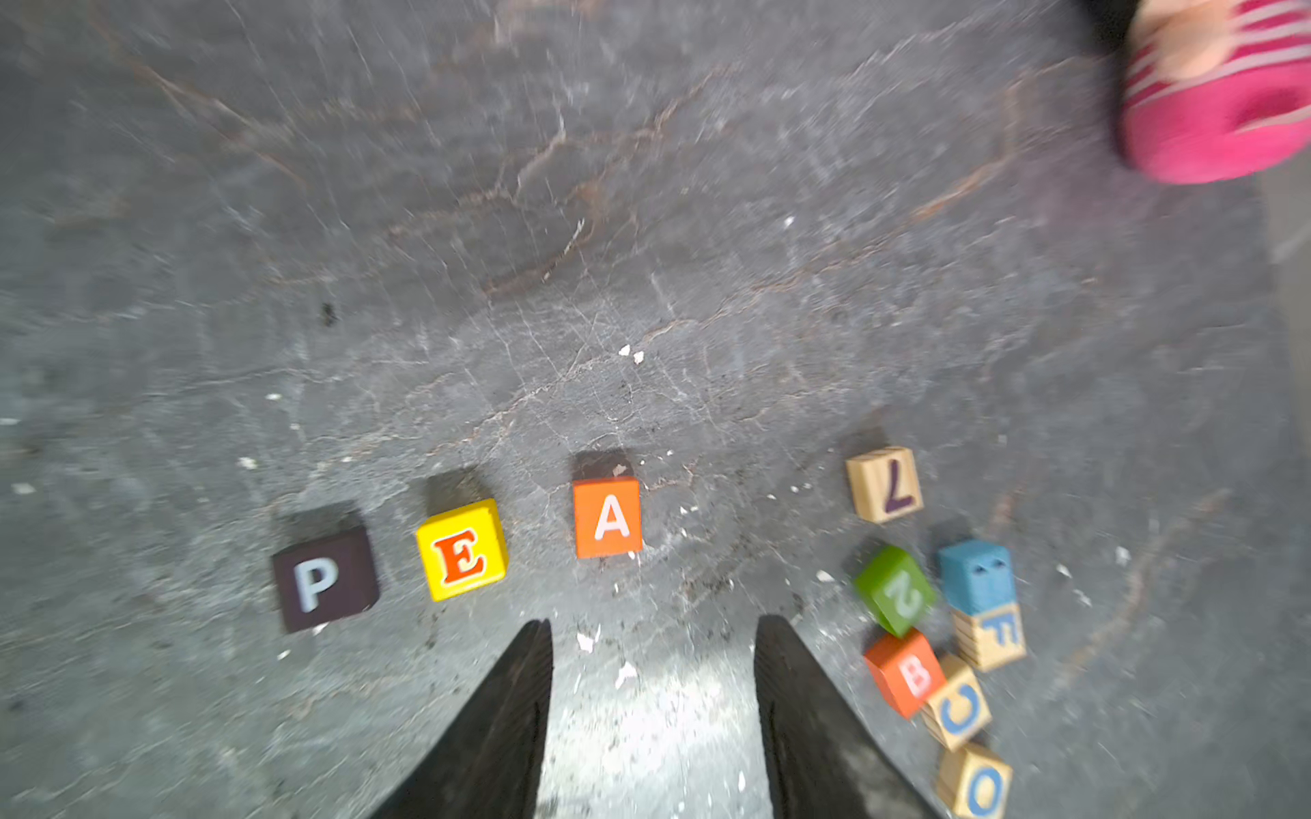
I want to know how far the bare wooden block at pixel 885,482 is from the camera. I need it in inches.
9.3
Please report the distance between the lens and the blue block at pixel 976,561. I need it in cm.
24.1
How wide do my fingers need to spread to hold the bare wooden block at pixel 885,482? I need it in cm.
3.4
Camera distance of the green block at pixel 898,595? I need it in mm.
234
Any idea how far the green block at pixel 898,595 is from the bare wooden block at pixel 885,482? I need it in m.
0.054
